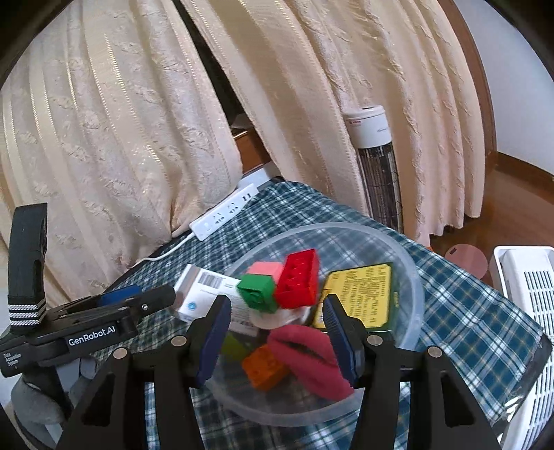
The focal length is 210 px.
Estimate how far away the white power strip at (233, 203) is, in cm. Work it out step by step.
True size ≈ 18.8 cm
Opposite edges: (193, 234), (256, 187)
Size in pixels = √((256 − 193)² + (234 − 187)²) = 79 px
Depth = focal length × true size / size in pixels = 210 × 18.8 / 79 = 50.0 cm
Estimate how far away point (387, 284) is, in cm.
14.8
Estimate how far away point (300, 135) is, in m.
0.499
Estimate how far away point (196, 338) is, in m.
0.076
